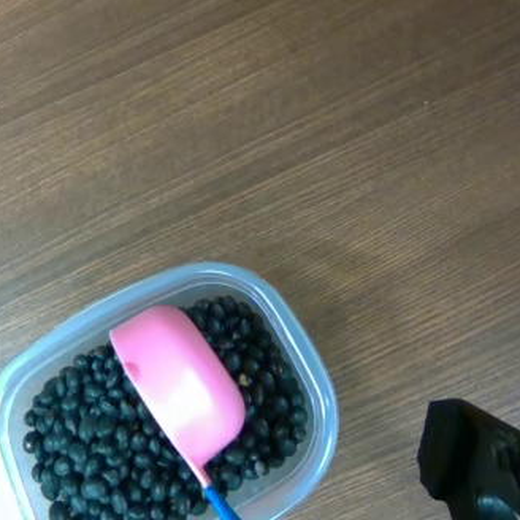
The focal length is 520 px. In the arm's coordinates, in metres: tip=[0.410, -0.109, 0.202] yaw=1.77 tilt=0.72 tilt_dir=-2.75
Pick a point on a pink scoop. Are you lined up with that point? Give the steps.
Pink scoop: pixel (187, 390)
Spot straight below the gripper: (242, 397)
Gap right in the image ≈ -0.021 m
Gap up in the image ≈ 0.003 m
Image right, in the arm's axes = (cos(yaw), sin(yaw)) = (cos(1.77), sin(1.77)) = (-0.198, 0.980)
Image up, in the arm's axes = (-sin(yaw), cos(yaw)) = (-0.980, -0.198)
Move = gap right × image right + gap up × image up = -0.021 × (-0.198, 0.980) + 0.003 × (-0.980, -0.198) = (0.001, -0.021) m
Target = tip + move = (0.410, -0.109) + (0.001, -0.021) = (0.411, -0.130) m
Distance to move = √(0.001² + (-0.021)²) = 0.021 m
Lined up (within 0.02 m)? 0.021 ≥ 0.02, so no
